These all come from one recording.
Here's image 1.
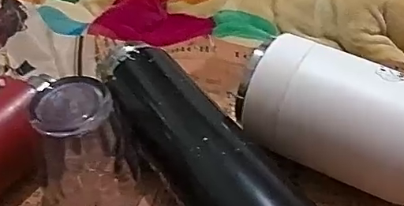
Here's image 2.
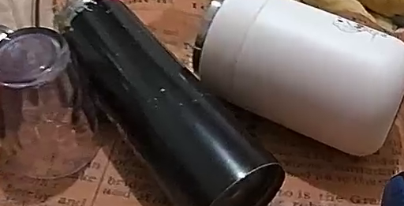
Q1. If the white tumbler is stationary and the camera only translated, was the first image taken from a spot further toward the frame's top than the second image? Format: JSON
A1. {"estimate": "yes"}

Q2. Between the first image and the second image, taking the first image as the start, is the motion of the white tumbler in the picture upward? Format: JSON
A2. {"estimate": "yes"}

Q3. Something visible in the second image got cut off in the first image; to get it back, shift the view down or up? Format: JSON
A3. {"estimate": "down"}

